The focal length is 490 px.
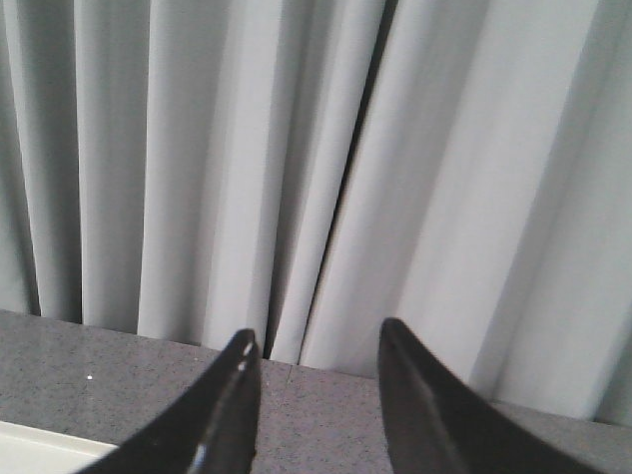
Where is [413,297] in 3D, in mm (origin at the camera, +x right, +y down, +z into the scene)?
(138, 86, 699)

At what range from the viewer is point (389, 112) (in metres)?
0.567

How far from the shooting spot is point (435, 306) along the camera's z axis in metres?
0.682

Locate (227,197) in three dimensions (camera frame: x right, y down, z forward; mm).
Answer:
(-115, -52, 635)

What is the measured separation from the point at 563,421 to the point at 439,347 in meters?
0.188

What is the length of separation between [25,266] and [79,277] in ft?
0.238

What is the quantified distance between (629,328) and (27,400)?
2.432 ft

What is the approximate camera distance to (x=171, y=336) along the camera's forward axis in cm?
73.0

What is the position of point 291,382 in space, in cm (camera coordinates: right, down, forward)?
(-3.4, 19.6, 66.9)

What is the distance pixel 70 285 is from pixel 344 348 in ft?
1.368

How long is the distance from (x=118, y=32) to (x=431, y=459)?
64.1 cm

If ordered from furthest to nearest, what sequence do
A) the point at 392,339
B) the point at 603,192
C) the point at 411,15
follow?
the point at 603,192
the point at 411,15
the point at 392,339

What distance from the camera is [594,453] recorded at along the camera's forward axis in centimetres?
63.0

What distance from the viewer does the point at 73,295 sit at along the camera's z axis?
74.8 cm

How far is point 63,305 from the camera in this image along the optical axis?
0.740 meters

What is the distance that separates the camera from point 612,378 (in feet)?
2.296

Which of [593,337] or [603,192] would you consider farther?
[593,337]

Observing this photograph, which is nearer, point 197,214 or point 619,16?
point 619,16

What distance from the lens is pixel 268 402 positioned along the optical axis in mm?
629

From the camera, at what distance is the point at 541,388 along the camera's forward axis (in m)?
0.714

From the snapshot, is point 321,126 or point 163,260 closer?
point 321,126

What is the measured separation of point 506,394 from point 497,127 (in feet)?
1.307

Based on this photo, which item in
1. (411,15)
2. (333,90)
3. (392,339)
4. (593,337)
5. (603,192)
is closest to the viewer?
(392,339)
